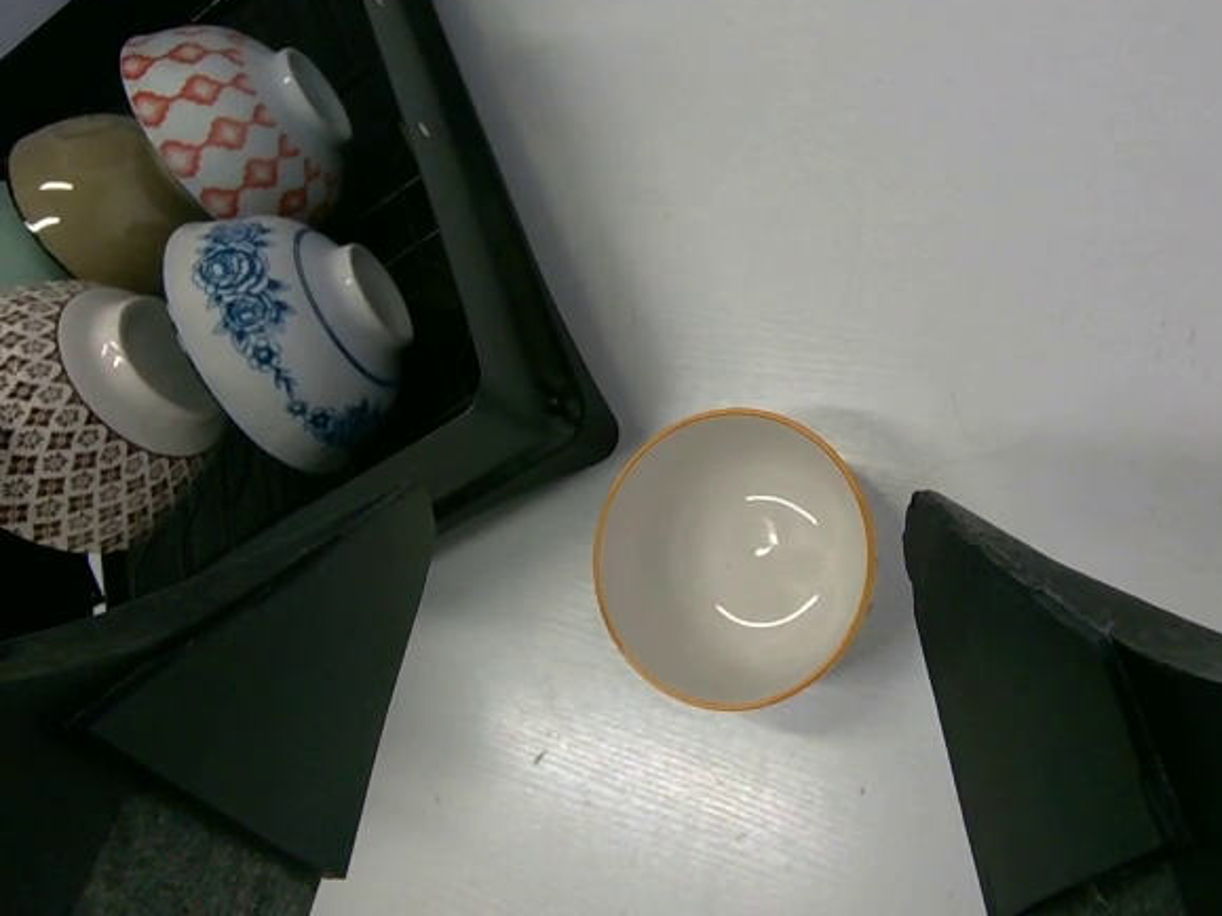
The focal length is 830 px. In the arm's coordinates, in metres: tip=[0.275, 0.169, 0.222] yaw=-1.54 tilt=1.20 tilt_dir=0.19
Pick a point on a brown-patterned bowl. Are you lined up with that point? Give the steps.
Brown-patterned bowl: pixel (110, 421)
Going straight down, the gripper lands at: (861, 583)
Offset right in the image ≈ -0.259 m
Offset up in the image ≈ 0.058 m
Image right, in the arm's axes = (cos(yaw), sin(yaw)) = (cos(-1.54), sin(-1.54)) = (0.031, -1.000)
Image up, in the arm's axes = (-sin(yaw), cos(yaw)) = (1.000, 0.031)
Move = offset right × image right + offset up × image up = -0.259 × (0.031, -1.000) + 0.058 × (1.000, 0.031) = (0.050, 0.261) m
Target = tip + move = (0.275, 0.169) + (0.050, 0.261) = (0.325, 0.430) m
Length of the move = √(0.050² + 0.261²) = 0.266 m
Lined up (within 0.02 m)? 0.266 ≥ 0.02, so no
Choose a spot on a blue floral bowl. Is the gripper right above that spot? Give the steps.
Blue floral bowl: pixel (292, 323)
Going straight down, the gripper lands at: (861, 583)
Offset right in the image ≈ -0.192 m
Offset up in the image ≈ 0.094 m
Image right, in the arm's axes = (cos(yaw), sin(yaw)) = (cos(-1.54), sin(-1.54)) = (0.031, -1.000)
Image up, in the arm's axes = (-sin(yaw), cos(yaw)) = (1.000, 0.031)
Move = offset right × image right + offset up × image up = -0.192 × (0.031, -1.000) + 0.094 × (1.000, 0.031) = (0.088, 0.195) m
Target = tip + move = (0.275, 0.169) + (0.088, 0.195) = (0.363, 0.364) m
Length of the move = √(0.088² + 0.195²) = 0.214 m
Lined up (within 0.02 m)? 0.214 ≥ 0.02, so no
